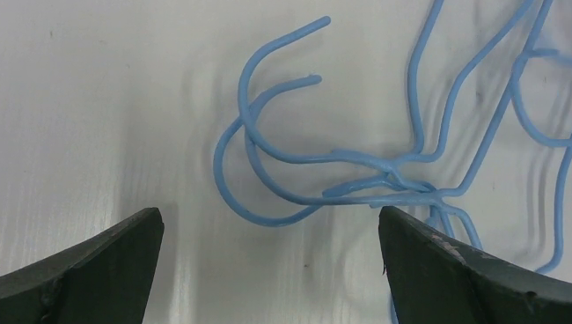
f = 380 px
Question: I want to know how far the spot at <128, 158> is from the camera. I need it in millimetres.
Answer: Approximately 166 millimetres.

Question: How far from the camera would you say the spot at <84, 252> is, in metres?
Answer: Approximately 0.095 metres.

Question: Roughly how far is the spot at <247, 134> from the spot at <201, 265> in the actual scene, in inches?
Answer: Approximately 2.5 inches.

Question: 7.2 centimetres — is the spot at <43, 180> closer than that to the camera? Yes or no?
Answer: No.

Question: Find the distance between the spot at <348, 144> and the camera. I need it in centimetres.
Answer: Approximately 18.8 centimetres.

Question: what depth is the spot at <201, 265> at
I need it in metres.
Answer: Approximately 0.167 metres.

